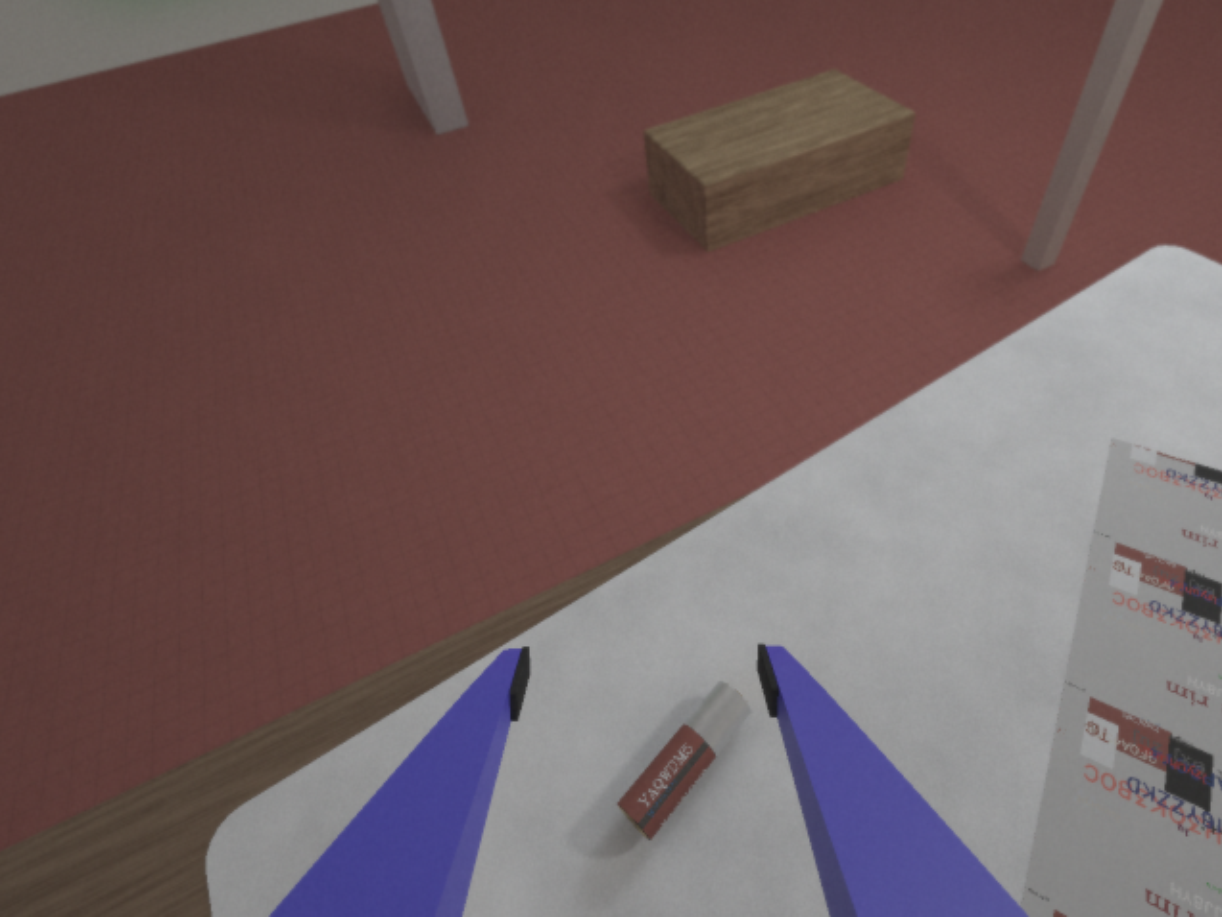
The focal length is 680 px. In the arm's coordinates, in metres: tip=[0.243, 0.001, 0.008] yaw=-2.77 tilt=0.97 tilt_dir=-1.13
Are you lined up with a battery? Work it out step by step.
Battery: at (683, 760)
Spot straight below the gripper: (679, 793)
Error right in the picture ≈ 0.002 m
Error up in the picture ≈ 0.009 m
Picture right, in the arm's axes = (cos(yaw), sin(yaw)) = (cos(-2.77), sin(-2.77)) = (-0.932, -0.363)
Picture up, in the arm's axes = (-sin(yaw), cos(yaw)) = (0.363, -0.932)
Move = error right × picture right + error up × picture up = 0.002 × (-0.932, -0.363) + 0.009 × (0.363, -0.932) = (0.001, -0.009) m
Goal = tip + move = (0.243, 0.001) + (0.001, -0.009) = (0.244, -0.008) m
Distance to move = √(0.001² + (-0.009)²) = 0.009 m
Lined up (within 0.02 m)? 0.009 < 0.02, so yes
